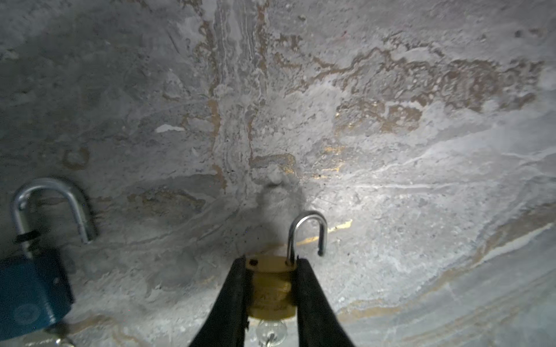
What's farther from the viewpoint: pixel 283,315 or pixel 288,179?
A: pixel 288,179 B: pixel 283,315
A
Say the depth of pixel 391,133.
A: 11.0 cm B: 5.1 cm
A
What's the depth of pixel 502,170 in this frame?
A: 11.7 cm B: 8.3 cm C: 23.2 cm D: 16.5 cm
A
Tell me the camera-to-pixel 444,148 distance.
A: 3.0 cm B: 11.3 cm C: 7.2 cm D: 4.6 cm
B
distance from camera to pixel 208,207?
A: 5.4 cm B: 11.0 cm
B
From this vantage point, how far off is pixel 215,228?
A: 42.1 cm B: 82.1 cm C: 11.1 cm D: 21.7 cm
C
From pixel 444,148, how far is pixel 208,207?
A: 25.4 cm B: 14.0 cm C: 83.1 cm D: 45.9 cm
B
